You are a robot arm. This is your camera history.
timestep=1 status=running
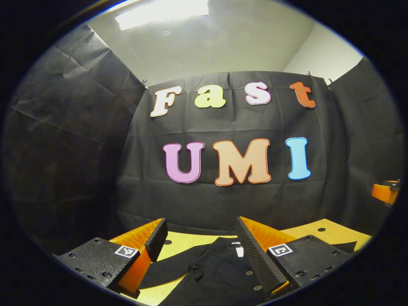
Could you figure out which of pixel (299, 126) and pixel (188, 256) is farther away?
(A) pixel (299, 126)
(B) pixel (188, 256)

A

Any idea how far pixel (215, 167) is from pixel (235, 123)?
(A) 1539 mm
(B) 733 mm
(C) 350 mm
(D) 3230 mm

C

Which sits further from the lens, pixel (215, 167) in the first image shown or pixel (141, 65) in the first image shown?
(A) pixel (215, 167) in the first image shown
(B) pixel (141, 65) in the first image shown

B

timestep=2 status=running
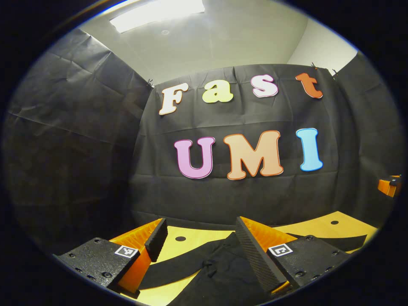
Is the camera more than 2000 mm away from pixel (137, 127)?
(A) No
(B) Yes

A

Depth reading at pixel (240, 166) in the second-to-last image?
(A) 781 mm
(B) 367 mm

A

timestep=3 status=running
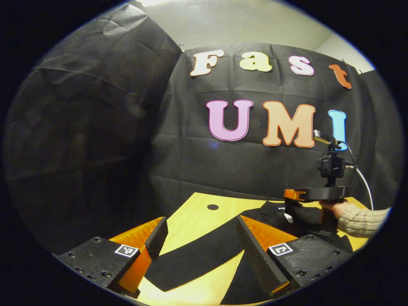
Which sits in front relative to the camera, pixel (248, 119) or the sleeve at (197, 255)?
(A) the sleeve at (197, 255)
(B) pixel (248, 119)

A

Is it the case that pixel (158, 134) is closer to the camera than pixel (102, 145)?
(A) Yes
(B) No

B

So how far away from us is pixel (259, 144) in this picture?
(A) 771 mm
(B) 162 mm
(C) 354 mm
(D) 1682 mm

A

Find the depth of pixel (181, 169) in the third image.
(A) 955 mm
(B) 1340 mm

A

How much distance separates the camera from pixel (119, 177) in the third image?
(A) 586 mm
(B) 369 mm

A

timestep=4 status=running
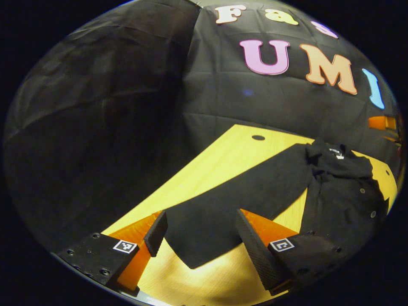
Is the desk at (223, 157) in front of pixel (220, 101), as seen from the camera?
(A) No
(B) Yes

B

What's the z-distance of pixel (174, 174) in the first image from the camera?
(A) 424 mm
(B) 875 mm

B

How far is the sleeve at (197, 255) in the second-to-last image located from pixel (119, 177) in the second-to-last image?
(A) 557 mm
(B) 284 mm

A

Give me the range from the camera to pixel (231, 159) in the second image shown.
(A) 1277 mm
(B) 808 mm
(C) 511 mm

B

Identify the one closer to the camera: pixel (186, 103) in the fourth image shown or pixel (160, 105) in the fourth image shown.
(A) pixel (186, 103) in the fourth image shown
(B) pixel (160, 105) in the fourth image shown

B

